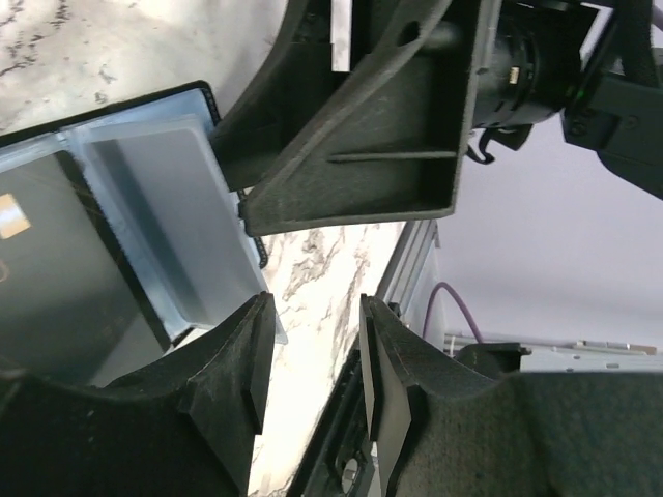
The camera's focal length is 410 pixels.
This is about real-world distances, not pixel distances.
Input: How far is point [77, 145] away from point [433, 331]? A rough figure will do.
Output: Close to 58 cm.
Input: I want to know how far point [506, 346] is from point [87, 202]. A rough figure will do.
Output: I get 34 cm.
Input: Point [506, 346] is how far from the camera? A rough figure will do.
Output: Depth: 36 cm.
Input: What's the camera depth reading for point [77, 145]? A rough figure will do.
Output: The depth is 15 cm.
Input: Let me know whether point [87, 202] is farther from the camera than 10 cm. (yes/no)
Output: yes
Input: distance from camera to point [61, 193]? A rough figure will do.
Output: Its depth is about 14 cm.
